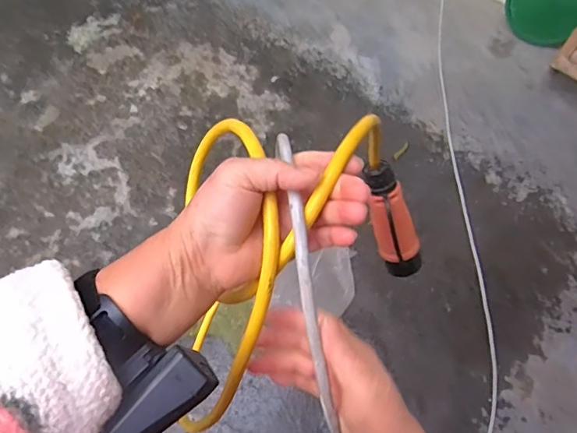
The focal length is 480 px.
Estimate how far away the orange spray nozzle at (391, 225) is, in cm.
53.0
